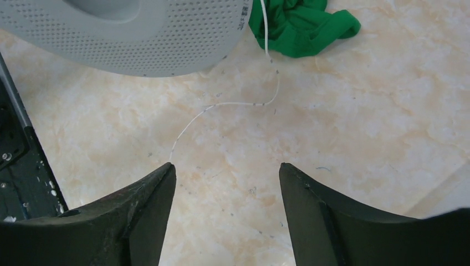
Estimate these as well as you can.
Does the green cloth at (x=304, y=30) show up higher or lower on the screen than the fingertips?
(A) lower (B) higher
B
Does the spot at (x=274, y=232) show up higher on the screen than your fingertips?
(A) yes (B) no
B
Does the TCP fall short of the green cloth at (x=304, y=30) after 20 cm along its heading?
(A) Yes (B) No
A
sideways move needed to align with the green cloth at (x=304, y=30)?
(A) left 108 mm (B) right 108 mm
B
